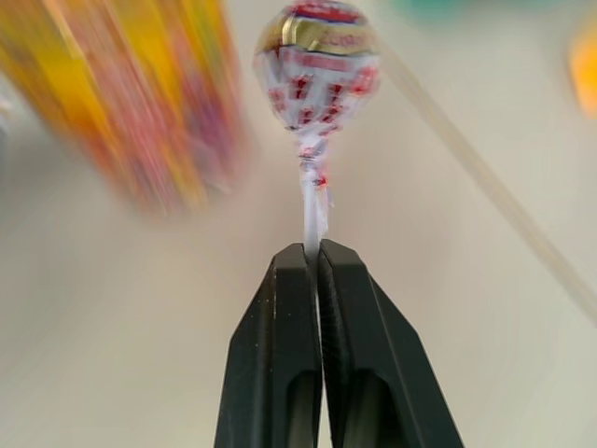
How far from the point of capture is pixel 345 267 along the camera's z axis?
7.6cm

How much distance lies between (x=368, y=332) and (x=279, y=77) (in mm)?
75

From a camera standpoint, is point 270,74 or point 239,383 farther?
point 270,74

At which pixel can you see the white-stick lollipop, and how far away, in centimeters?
(317, 62), 10.3 centimeters

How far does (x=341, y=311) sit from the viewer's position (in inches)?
2.61

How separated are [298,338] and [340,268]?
2.0 centimetres

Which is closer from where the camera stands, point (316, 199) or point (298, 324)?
point (298, 324)

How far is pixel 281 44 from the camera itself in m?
0.105

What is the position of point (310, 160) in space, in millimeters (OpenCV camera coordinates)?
(5, -18, 108)

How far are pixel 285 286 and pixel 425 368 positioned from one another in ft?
0.093

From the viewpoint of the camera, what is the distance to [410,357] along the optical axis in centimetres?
6.2

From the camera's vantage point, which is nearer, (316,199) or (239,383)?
(239,383)

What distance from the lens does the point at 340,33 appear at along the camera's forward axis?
10.8 centimetres

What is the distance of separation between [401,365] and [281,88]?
0.079m

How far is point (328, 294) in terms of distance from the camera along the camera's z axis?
74mm

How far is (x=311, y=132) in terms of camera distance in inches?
4.20

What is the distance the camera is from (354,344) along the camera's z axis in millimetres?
61

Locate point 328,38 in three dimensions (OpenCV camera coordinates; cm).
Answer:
(1.0, -5.4, 10.6)
